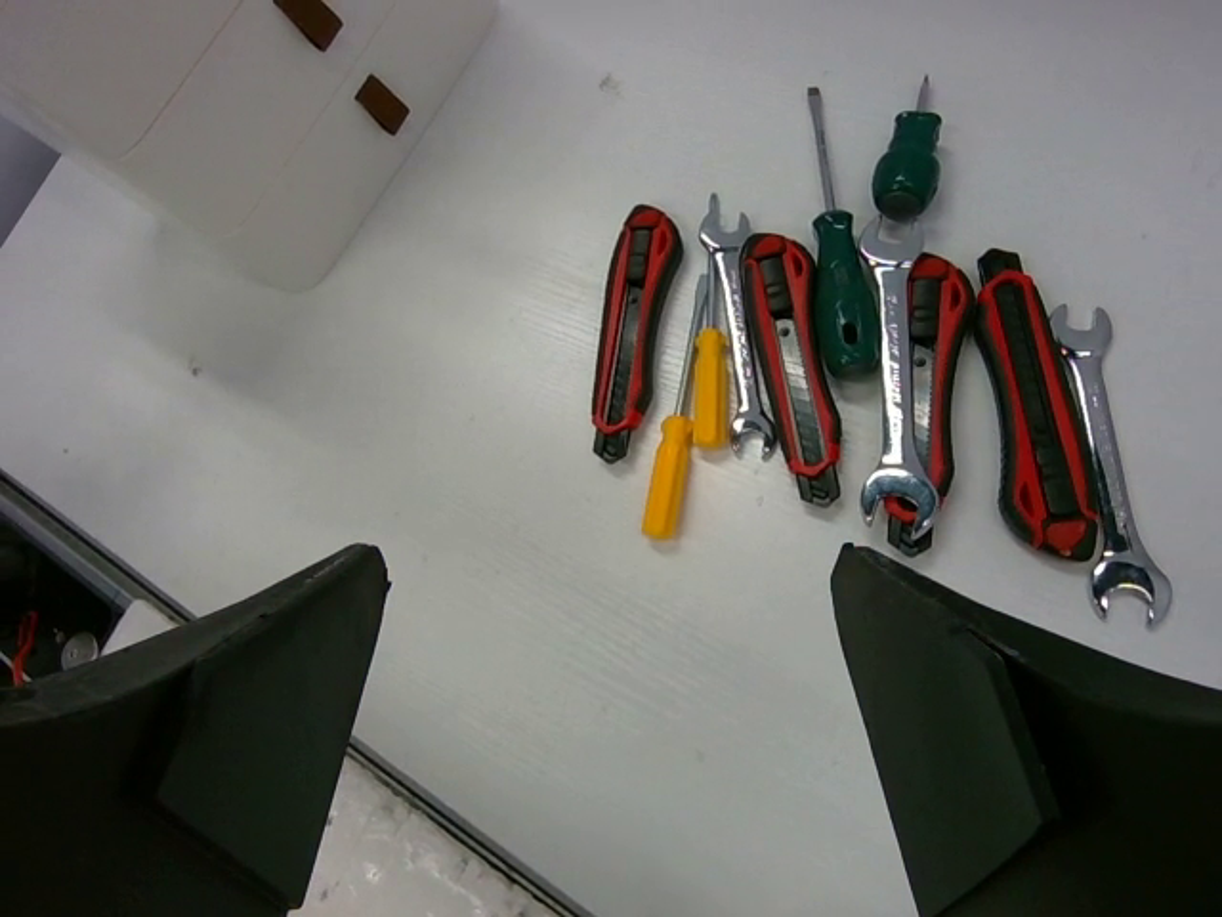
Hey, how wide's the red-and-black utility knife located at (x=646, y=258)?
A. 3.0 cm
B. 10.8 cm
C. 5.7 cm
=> A
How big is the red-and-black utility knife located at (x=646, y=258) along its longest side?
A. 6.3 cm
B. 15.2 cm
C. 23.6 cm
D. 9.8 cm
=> B
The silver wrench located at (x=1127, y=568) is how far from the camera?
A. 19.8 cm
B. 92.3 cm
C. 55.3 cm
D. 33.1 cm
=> D
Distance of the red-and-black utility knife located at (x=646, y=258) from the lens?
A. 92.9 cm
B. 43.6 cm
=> B
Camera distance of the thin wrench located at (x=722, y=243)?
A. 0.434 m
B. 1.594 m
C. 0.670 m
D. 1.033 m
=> A
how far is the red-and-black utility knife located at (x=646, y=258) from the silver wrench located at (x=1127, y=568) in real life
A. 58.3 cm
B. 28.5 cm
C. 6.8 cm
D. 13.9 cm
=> B
